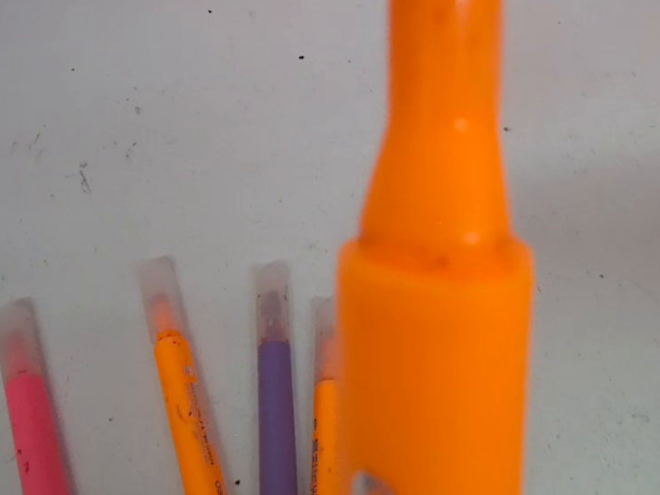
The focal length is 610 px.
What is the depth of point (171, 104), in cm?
37.0
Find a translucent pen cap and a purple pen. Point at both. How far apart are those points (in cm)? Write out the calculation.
Translucent pen cap: at (12, 323), depth ≈ 28.4 cm
Purple pen: at (278, 447), depth ≈ 25.5 cm
Offset across the image ≈ 13.8 cm
Depth offset = 28.4 - 25.5 = 2.9 cm
Total distance = sqrt(offset across the image^2 + depth offset^2) = sqrt(13.8^2 + 2.9^2) = 14.1 cm
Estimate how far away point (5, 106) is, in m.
0.368
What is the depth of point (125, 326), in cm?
29.3
